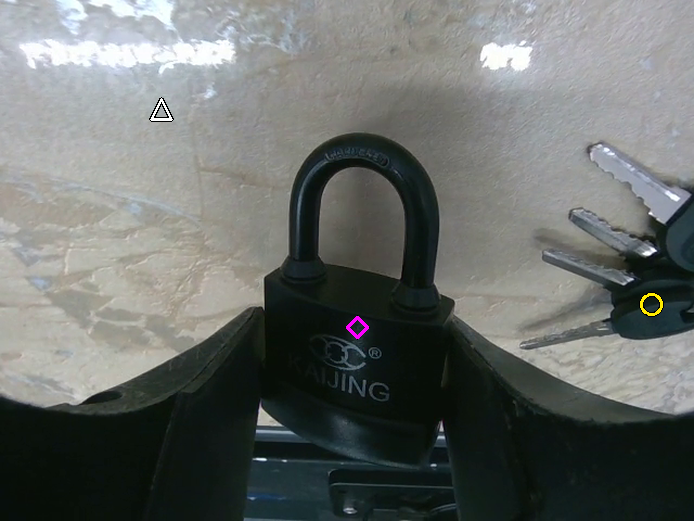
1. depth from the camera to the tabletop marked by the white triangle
Approximately 12.1 centimeters
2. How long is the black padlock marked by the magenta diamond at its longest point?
Approximately 8.5 centimeters
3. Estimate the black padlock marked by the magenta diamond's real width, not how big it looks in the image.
Approximately 5.3 centimeters
